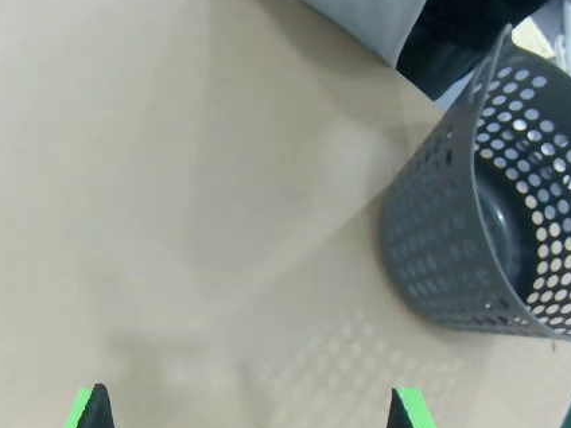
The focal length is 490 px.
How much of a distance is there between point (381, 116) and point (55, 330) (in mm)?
414

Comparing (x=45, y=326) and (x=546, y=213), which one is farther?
(x=546, y=213)

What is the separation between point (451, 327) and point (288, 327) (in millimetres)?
166

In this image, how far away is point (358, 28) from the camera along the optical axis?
0.56 meters

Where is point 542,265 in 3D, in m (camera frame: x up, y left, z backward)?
(-0.052, -0.288, -0.494)

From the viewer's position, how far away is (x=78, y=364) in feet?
1.29

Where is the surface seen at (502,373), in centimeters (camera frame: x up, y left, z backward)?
(-17.6, -25.2, -50.0)

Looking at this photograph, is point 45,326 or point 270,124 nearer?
point 45,326

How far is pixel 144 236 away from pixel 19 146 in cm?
16.2

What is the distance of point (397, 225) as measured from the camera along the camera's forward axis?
43.9 centimetres

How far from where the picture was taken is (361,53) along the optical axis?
1.885ft

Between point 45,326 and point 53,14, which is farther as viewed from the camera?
point 53,14

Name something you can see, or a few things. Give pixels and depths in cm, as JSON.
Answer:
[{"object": "black basket", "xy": [538, 237], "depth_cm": 50.5}]

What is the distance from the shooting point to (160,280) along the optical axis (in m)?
0.43

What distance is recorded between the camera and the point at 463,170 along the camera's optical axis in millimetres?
312

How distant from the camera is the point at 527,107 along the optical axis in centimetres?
42.4

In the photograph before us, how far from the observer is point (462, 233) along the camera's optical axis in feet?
1.08

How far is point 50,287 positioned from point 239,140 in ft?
0.77
